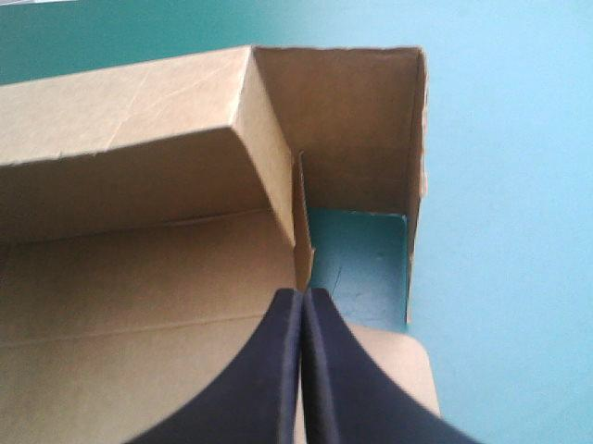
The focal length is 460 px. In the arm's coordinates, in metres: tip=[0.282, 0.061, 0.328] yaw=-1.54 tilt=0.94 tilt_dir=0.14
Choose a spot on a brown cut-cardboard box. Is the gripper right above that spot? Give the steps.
Brown cut-cardboard box: pixel (126, 235)
Where the gripper would land: (345, 432)
Offset right in the picture ≈ -0.191 m
Offset up in the picture ≈ 0.160 m
Picture right, in the arm's axes = (cos(yaw), sin(yaw)) = (cos(-1.54), sin(-1.54)) = (0.031, -1.000)
Picture up, in the arm's axes = (-sin(yaw), cos(yaw)) = (1.000, 0.031)
Move = offset right × picture right + offset up × picture up = -0.191 × (0.031, -1.000) + 0.160 × (1.000, 0.031) = (0.154, 0.196) m
Goal = tip + move = (0.282, 0.061) + (0.154, 0.196) = (0.436, 0.257) m
Length of the move = √(0.154² + 0.196²) = 0.249 m
Lined up (within 0.02 m)? 0.249 ≥ 0.02, so no
